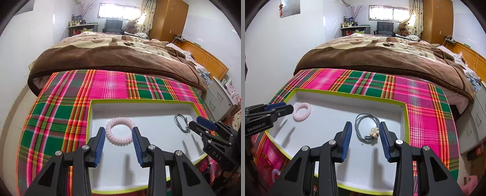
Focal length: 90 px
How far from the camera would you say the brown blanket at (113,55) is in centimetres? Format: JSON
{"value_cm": 54.9}
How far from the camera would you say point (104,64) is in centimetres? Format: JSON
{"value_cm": 52.6}
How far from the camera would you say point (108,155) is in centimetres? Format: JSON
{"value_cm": 13.4}
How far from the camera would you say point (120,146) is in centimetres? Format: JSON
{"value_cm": 14.6}
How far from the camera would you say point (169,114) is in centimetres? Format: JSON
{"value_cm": 20.7}
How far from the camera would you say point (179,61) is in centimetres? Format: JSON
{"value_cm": 78.6}
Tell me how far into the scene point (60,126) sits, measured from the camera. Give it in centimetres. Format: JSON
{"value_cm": 15.0}
